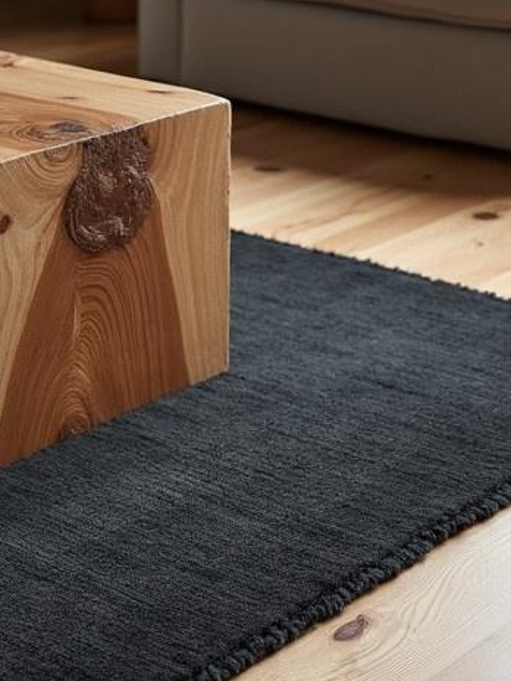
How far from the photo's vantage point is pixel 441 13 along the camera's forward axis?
3311mm

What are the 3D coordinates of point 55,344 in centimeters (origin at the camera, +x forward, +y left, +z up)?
(209, 25, 0)

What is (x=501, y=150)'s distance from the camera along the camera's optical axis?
3.44 m

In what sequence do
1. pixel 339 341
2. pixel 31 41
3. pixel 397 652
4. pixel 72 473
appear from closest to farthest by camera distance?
1. pixel 397 652
2. pixel 72 473
3. pixel 339 341
4. pixel 31 41

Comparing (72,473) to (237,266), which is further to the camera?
(237,266)

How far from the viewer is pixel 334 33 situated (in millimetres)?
3513

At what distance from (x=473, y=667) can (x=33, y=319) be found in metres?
0.69

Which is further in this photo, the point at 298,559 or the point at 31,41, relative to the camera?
the point at 31,41

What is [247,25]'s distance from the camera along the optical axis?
12.0 ft

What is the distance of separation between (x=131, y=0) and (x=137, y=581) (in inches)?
119

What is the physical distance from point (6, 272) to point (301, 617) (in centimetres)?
55

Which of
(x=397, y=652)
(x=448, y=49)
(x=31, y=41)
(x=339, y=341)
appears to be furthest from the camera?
(x=31, y=41)

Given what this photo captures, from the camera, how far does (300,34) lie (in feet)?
11.7

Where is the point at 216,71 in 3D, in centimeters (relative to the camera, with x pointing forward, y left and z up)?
(375, 9, 59)

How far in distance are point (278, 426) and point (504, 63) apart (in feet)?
4.37

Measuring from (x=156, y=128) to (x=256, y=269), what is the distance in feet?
2.22

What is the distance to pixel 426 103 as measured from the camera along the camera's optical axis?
3.42 meters

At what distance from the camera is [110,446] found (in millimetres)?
2141

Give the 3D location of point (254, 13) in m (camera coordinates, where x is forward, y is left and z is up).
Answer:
(3.63, 0.00, 0.70)

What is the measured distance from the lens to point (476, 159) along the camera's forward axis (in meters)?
3.43

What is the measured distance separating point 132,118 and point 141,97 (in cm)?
12

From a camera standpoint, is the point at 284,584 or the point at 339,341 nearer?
the point at 284,584

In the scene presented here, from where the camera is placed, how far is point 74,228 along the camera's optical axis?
80.9 inches
